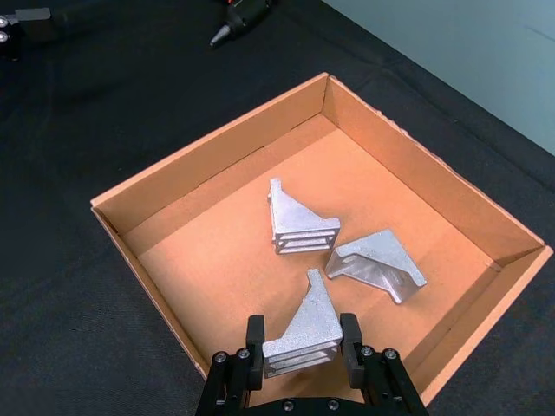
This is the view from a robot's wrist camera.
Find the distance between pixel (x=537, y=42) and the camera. Maybe 48.5 centimetres.
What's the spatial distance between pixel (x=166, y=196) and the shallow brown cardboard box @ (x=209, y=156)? Estimated: 4.1 centimetres.
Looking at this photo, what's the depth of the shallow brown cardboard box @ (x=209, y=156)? Close to 24.4 centimetres.
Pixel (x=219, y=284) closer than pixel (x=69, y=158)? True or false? true
